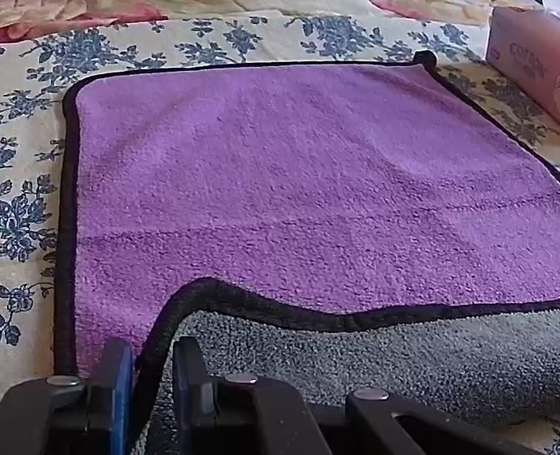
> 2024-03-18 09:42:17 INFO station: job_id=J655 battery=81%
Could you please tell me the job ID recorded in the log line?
The job ID is J655.
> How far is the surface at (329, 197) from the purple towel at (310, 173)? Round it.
The distance separating the surface at (329, 197) and the purple towel at (310, 173) is roughly 2cm.
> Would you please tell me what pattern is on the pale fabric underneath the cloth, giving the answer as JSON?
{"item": "pale fabric", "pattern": "floral", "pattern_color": "blue"}
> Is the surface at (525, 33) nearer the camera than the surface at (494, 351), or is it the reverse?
Of the surface at (525, 33) and the surface at (494, 351), the camera is closer to the surface at (494, 351).
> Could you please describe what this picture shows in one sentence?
A purple and grey cloth with dark edging lies partly folded on a flower-printed fabric, with a pink box at the upper right and dark gripper fingers at the bottom.
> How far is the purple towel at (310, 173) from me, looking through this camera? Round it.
The purple towel at (310, 173) is at a depth of 32cm.
